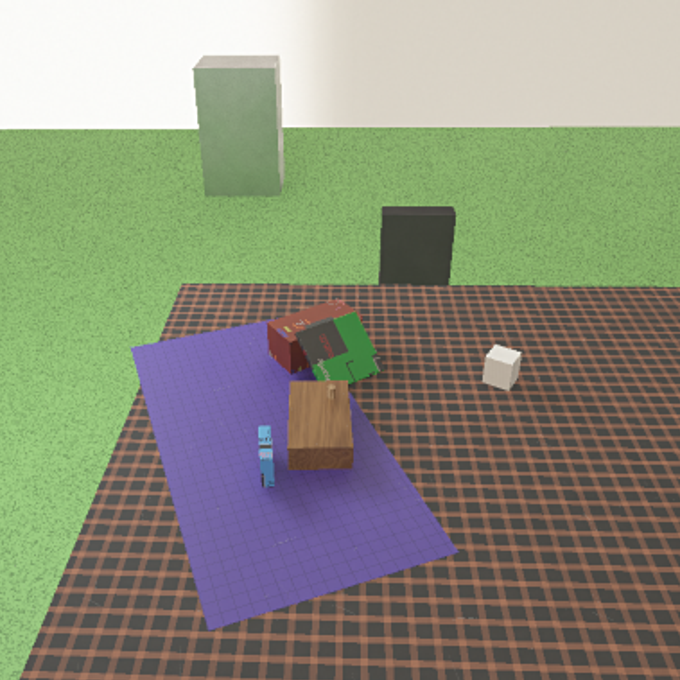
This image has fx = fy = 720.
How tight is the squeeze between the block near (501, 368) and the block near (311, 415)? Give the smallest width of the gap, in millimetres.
173 millimeters
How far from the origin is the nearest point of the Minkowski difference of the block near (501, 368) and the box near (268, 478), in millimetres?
287 millimeters
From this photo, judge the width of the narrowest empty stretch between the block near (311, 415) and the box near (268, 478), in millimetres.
16 millimeters
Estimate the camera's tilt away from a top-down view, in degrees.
57 deg
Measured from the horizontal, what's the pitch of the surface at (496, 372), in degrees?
90 deg
